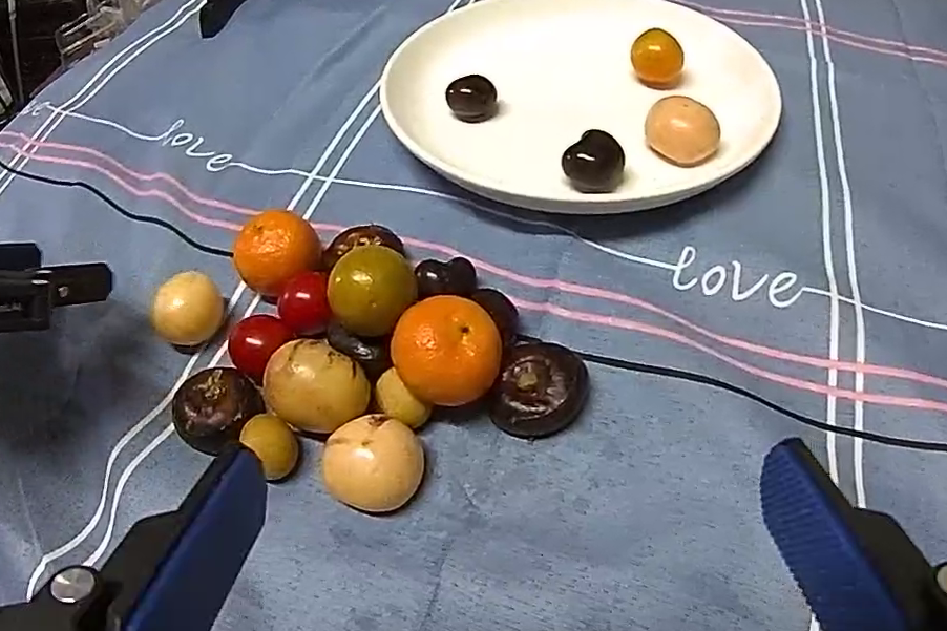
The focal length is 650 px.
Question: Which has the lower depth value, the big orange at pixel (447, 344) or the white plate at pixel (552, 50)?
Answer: the big orange

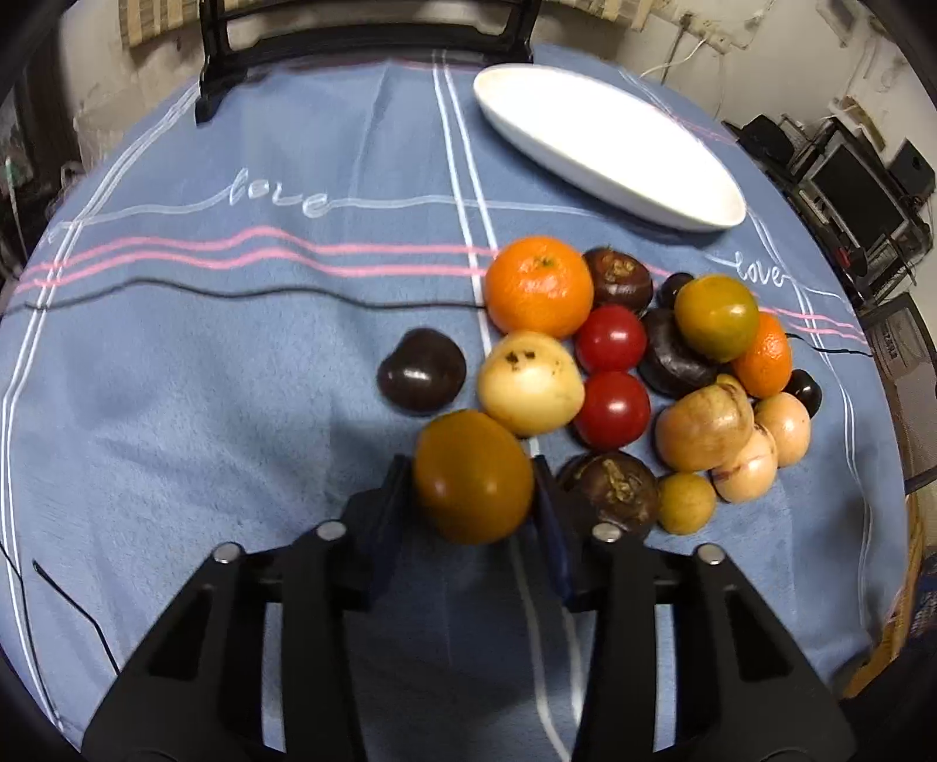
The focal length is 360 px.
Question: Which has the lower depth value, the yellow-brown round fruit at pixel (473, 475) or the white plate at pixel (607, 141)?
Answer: the yellow-brown round fruit

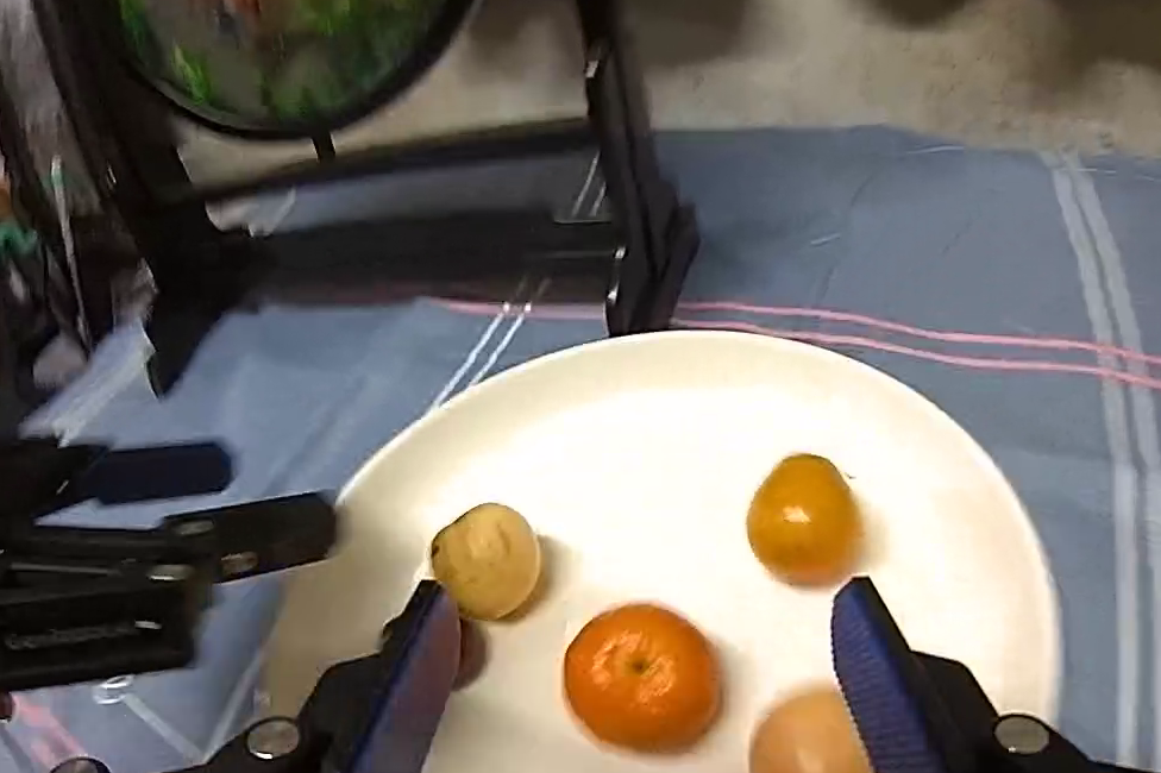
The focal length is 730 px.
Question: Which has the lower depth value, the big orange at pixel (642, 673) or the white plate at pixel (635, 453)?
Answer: the big orange

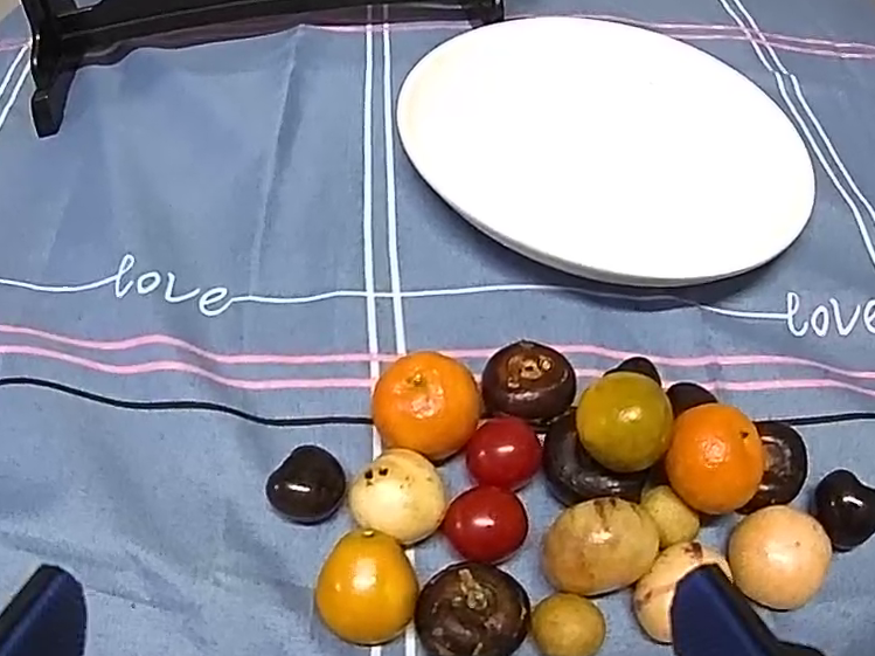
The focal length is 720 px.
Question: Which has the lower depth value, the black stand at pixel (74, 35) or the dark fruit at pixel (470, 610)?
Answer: the dark fruit

